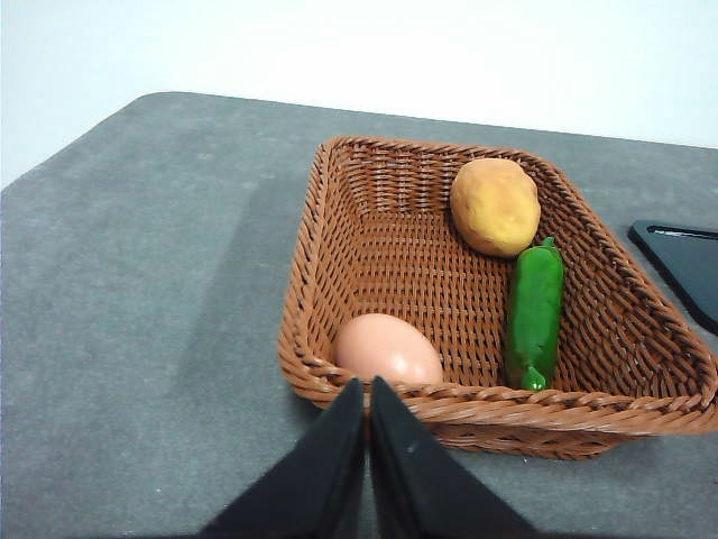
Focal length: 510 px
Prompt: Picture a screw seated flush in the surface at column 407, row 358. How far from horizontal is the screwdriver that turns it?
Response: approximately 73 degrees

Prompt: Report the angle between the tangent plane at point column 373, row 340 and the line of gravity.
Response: approximately 71 degrees

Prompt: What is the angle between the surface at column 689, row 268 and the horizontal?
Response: approximately 2 degrees

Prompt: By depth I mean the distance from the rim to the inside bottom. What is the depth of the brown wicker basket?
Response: approximately 5.5 cm

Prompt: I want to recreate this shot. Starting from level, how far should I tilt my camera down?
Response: approximately 33 degrees

